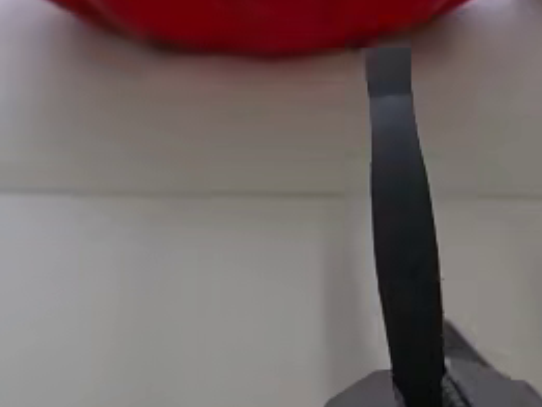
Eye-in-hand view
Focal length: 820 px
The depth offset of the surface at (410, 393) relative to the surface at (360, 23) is -23.3 centimetres.
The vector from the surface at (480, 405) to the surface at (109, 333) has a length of 12.1 centimetres.
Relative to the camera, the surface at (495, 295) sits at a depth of 19.0 centimetres.
